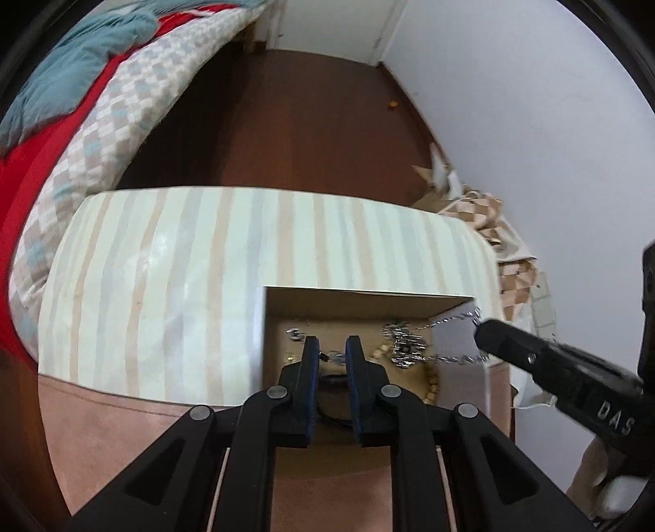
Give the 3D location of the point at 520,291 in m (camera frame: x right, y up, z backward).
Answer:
(0.568, -0.039, -0.589)

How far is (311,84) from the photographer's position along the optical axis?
1.16 meters

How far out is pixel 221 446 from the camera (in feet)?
0.21

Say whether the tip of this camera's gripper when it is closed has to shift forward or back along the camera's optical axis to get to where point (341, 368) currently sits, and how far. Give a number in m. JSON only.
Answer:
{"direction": "forward", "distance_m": 0.076}

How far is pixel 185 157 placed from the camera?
759 mm

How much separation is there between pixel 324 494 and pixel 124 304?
25.1 centimetres

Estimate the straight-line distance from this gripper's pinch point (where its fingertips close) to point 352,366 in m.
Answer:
0.04

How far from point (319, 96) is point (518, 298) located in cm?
133.2

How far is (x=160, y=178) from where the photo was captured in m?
0.70

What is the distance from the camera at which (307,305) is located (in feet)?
0.61

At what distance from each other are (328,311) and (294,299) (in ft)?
0.13

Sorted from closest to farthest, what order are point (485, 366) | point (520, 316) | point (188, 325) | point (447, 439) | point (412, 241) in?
point (447, 439) → point (485, 366) → point (188, 325) → point (412, 241) → point (520, 316)

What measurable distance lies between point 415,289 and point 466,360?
3.84 inches

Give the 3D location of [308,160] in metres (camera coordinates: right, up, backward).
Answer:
(-0.082, 0.455, -0.899)

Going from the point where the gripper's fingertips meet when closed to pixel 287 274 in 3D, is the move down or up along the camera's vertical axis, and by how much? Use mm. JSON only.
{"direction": "up", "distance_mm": 38}

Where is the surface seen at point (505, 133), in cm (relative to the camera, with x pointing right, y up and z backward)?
(68.0, 55.8, -66.8)

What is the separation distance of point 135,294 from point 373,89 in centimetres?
179.2

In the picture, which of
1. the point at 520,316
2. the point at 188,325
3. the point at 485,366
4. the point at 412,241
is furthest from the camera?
the point at 520,316

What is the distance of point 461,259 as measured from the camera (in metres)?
0.29

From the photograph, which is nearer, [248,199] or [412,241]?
[248,199]

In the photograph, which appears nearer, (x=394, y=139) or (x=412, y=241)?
(x=412, y=241)

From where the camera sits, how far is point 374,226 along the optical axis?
277 mm

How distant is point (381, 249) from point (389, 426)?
21.8cm

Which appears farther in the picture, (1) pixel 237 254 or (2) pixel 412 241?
(2) pixel 412 241

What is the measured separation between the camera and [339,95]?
1.18 m

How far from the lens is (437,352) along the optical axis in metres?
0.23

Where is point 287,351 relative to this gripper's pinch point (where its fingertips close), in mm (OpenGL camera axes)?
(-35, -27, -73)
